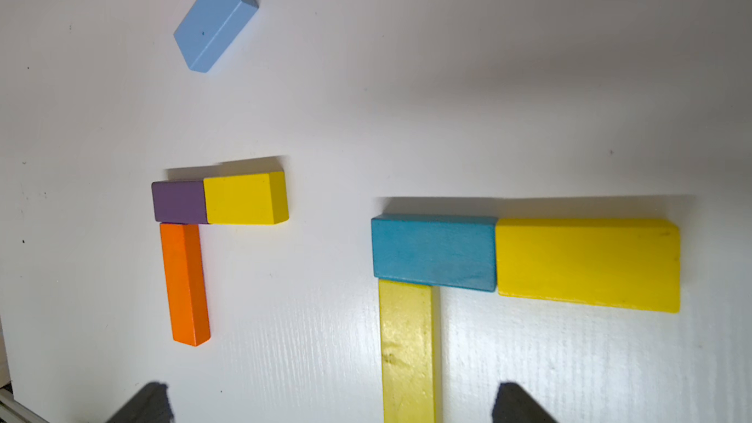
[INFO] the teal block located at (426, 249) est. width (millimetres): 31
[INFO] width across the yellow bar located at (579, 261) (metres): 0.031
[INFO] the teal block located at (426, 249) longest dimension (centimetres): 5.7
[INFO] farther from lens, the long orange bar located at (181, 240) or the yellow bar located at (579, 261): long orange bar
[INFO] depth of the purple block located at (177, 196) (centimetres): 26.6
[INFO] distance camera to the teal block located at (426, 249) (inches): 6.9
